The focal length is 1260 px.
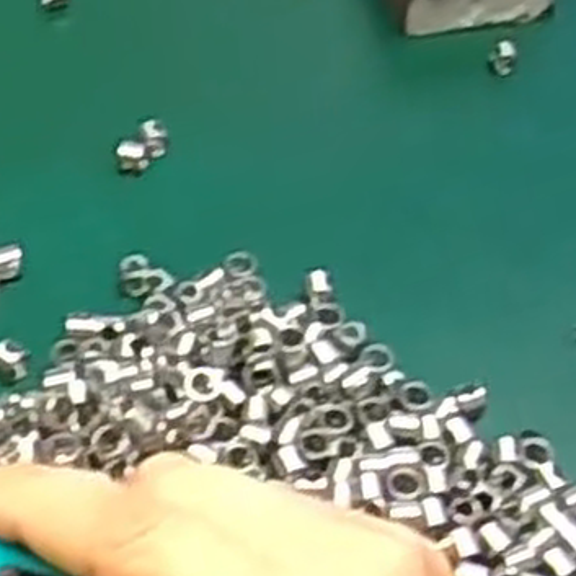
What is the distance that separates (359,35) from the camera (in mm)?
539

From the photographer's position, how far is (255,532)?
22.5cm

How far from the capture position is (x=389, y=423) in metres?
0.375

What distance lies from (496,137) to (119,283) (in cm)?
16.9

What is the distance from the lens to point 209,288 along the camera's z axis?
408mm

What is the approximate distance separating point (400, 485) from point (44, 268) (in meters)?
0.141

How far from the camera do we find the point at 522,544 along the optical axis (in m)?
0.349

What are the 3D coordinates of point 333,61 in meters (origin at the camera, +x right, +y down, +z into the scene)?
(0.019, -0.096, 0.531)

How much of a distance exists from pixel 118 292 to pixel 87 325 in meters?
0.025

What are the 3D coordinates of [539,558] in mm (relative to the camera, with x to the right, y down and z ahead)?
(69, 74, 345)

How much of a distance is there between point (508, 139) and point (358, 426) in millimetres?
171

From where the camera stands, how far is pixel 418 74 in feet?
1.706

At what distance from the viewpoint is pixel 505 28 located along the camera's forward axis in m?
0.528

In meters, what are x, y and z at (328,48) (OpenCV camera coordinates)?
(0.017, -0.102, 0.535)

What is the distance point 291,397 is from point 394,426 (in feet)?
0.104

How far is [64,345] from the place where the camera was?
390 millimetres

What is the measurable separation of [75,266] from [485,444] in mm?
148

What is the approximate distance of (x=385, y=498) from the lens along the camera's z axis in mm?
360
